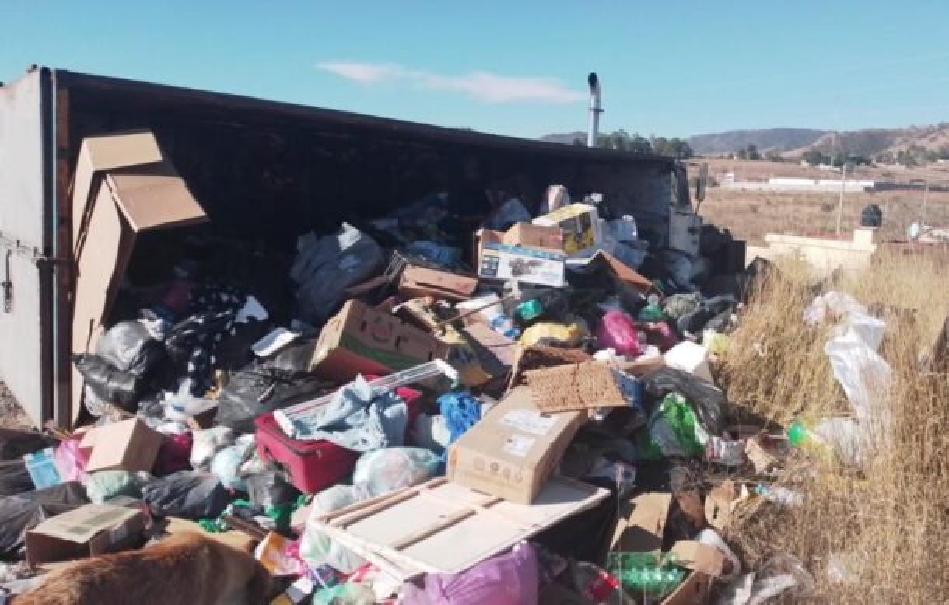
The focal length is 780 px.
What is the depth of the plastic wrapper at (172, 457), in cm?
434.0
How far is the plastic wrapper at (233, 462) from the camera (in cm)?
400.8
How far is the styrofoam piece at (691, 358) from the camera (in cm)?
506.2
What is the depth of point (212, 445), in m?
4.223
